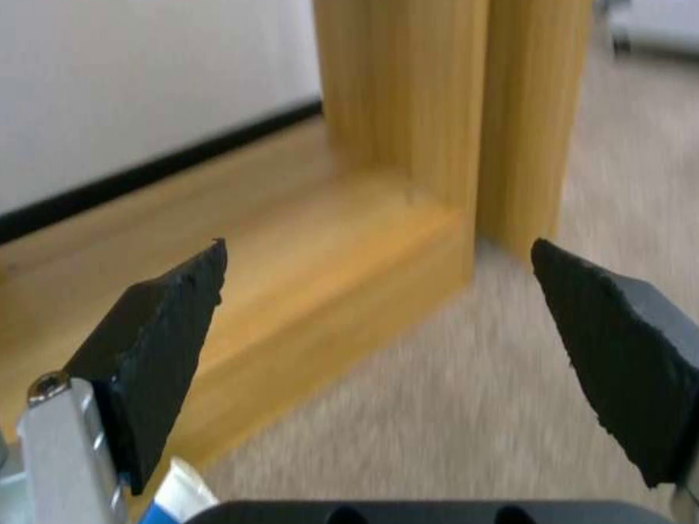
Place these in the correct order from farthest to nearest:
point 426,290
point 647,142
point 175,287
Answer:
1. point 647,142
2. point 426,290
3. point 175,287

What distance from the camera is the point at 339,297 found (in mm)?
396

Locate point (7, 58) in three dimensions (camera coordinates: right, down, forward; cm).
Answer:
(-60.0, -26.8, 64.8)

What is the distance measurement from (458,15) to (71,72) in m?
0.719

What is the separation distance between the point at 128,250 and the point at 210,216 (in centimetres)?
11.3

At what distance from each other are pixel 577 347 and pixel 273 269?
0.371 metres

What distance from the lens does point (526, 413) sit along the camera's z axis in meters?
0.373

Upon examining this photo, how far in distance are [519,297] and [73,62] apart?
831 millimetres

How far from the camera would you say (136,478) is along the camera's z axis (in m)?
0.074

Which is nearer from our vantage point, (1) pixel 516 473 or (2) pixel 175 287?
(2) pixel 175 287

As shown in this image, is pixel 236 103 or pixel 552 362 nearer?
pixel 552 362

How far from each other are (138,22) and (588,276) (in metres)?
0.863

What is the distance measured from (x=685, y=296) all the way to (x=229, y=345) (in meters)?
0.526

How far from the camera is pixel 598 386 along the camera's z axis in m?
0.093

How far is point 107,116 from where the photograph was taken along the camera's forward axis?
0.750 m

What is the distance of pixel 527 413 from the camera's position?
0.373 m

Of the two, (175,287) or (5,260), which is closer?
(175,287)

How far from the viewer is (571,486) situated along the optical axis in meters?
0.321

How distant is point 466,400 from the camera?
39.4cm

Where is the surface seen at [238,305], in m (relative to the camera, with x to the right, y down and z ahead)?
(-0.119, 0.035, 0.402)

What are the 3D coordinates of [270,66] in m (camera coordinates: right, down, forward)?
(-0.186, -0.346, 0.872)

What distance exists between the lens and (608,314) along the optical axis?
0.090 meters

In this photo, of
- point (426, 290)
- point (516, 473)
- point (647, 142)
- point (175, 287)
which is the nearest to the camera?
point (175, 287)
